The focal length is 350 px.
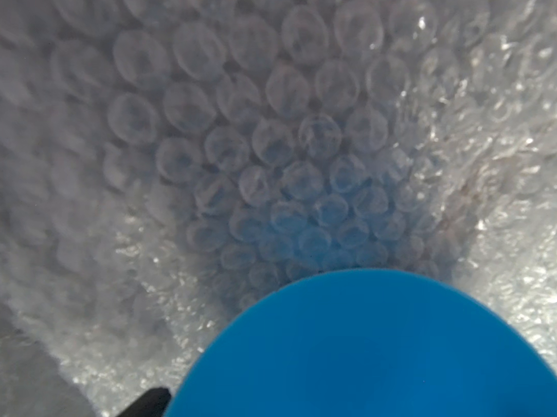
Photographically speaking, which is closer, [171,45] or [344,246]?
[171,45]

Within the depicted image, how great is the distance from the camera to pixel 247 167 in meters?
0.09

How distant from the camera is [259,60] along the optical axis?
75 mm

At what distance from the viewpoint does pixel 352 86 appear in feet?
0.25

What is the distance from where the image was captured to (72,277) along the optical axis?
0.342 ft

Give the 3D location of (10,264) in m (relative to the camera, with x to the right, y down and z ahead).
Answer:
(-0.068, 0.014, 0.102)

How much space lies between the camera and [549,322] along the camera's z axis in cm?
11.3

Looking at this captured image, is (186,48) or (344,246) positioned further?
(344,246)

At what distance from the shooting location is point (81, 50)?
0.08 meters

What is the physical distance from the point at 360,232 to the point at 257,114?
0.135 feet

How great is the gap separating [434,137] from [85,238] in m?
0.09

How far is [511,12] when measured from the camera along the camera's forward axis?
67mm

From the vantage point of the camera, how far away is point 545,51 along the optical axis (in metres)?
0.07

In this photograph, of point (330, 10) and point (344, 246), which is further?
point (344, 246)

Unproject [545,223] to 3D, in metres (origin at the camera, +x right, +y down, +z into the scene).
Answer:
(0.080, 0.004, 0.092)

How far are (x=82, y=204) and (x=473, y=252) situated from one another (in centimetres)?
10.7

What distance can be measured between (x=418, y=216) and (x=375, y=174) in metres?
0.02

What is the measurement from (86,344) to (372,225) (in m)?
0.09

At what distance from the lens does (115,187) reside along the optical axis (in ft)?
0.30

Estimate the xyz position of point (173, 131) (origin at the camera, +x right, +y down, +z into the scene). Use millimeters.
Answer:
(-23, -16, 83)
